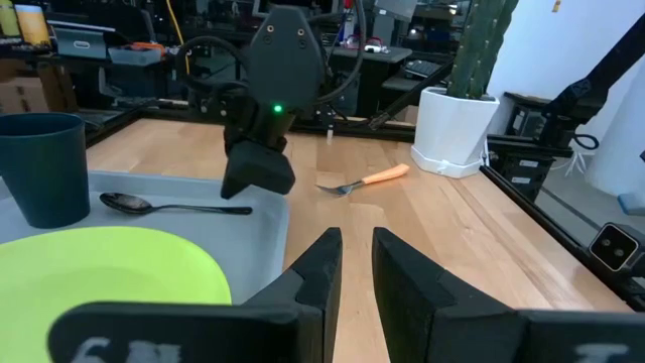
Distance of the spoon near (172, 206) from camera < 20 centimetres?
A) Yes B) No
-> B)
